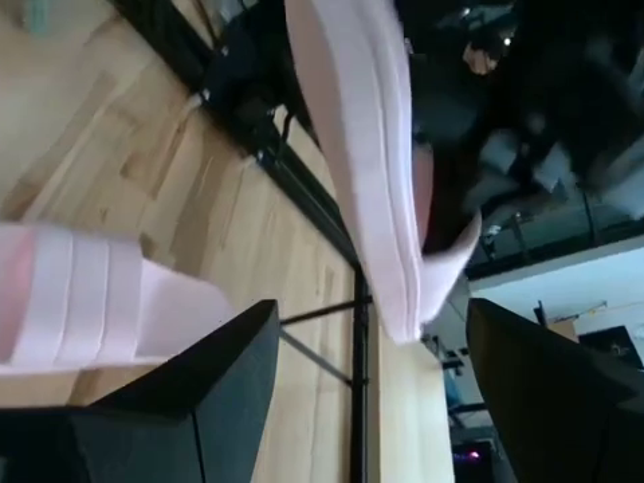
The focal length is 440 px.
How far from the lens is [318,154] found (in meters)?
0.807

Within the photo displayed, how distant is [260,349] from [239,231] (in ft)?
1.533

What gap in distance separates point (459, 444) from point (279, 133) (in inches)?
112.00

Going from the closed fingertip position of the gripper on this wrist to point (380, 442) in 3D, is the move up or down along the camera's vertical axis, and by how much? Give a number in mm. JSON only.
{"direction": "down", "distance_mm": 160}

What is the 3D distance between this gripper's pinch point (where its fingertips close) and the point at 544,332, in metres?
0.038

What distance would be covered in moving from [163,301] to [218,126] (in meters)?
0.281

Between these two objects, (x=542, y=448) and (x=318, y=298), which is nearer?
(x=542, y=448)

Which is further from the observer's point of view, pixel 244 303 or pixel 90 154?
pixel 244 303

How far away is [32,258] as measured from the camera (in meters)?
0.276

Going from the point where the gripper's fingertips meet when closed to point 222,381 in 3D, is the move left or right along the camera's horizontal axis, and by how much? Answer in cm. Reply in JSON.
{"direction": "left", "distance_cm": 3.0}

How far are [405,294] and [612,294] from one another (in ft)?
16.130

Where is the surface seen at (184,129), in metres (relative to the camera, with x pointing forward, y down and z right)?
(0.512, -0.131, -0.160)

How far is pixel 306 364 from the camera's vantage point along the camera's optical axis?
581 mm

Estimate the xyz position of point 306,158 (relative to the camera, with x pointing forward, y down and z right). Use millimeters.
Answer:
(751, -142, -26)

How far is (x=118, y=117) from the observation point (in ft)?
1.417

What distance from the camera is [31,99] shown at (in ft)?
1.174

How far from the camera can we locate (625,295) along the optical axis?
415.1cm

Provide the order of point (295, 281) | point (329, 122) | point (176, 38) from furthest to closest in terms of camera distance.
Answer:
point (295, 281)
point (176, 38)
point (329, 122)

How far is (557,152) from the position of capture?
21.7cm

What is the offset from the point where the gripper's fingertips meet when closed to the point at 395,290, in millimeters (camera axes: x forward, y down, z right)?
(128, 8, 25)

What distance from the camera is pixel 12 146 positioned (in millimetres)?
334

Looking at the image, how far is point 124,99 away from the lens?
1.456ft

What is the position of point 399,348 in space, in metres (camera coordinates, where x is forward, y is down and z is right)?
(0.485, 0.120, 0.087)

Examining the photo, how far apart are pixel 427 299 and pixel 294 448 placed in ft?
1.139

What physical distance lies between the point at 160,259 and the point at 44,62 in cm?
19.5

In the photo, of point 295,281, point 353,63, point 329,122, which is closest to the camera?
point 353,63

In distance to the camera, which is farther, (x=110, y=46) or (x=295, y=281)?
(x=295, y=281)
